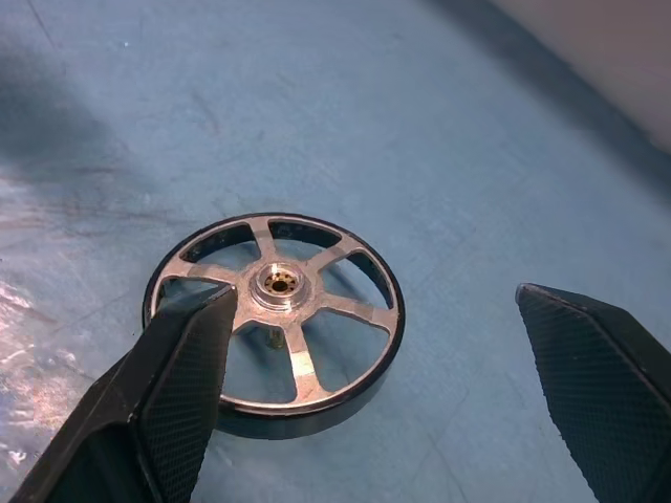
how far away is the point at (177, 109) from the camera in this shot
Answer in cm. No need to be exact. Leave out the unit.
21
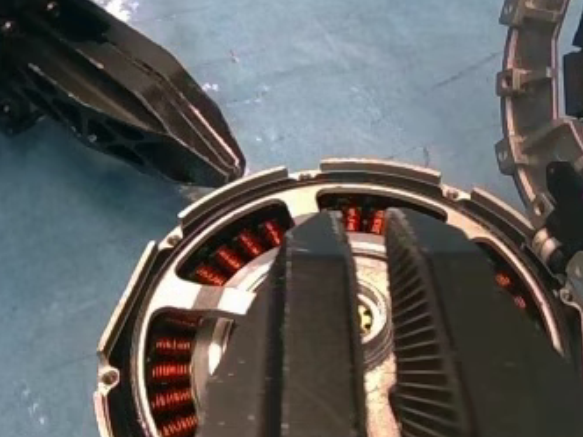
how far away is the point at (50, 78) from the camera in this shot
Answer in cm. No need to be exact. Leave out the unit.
17
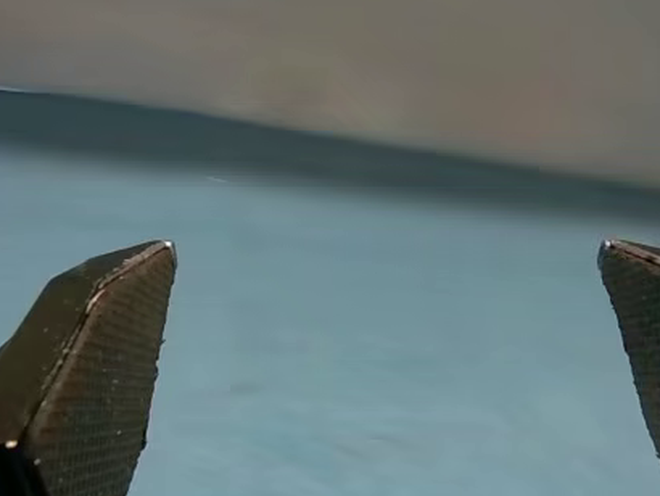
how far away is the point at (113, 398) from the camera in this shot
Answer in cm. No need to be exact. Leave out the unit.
8
